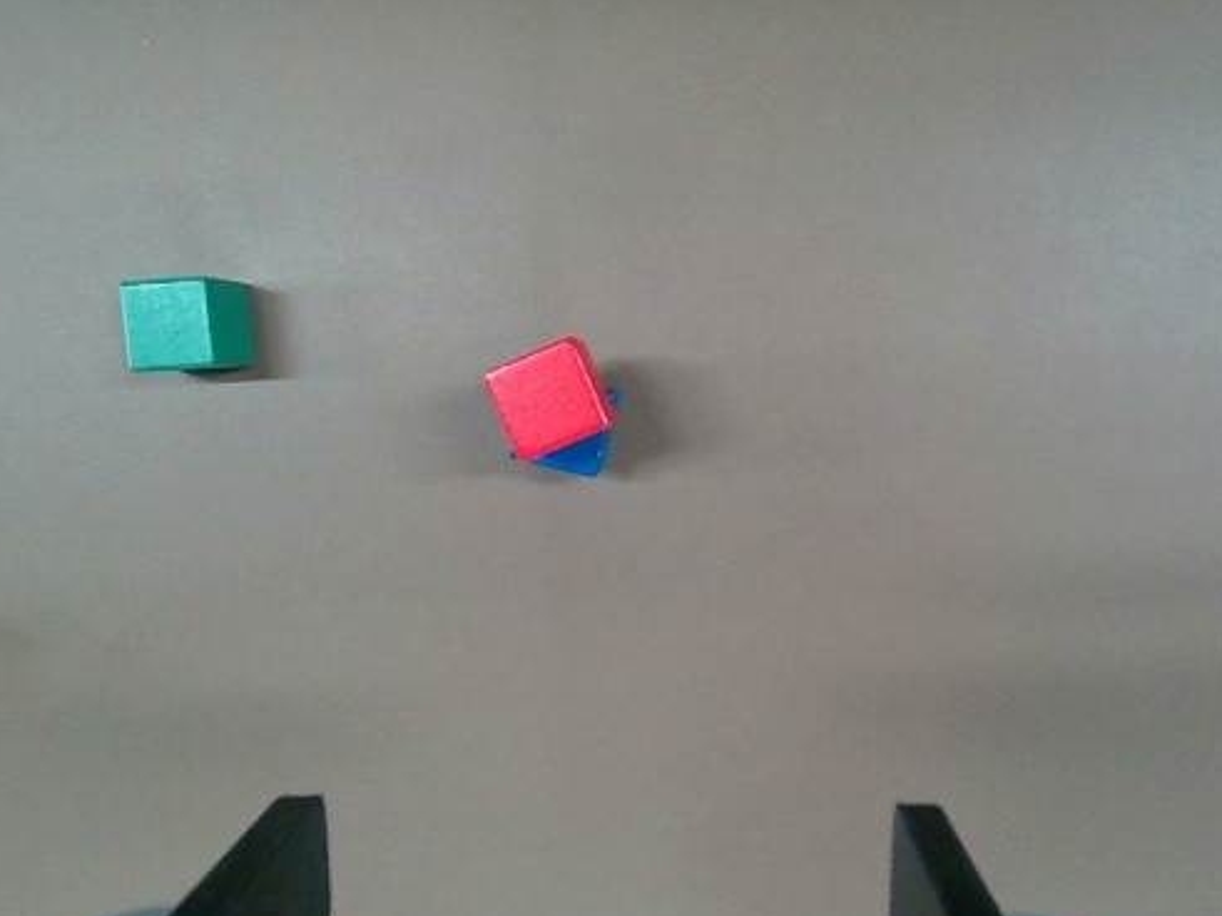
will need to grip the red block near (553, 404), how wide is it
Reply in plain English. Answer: The width of the red block near (553, 404) is 5.5 cm.
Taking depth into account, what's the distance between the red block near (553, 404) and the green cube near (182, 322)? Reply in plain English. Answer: A string stretched from the red block near (553, 404) to the green cube near (182, 322) would measure 22.1 cm.
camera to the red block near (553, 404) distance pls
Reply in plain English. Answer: The red block near (553, 404) appears at a camera distance of 49.1 cm.
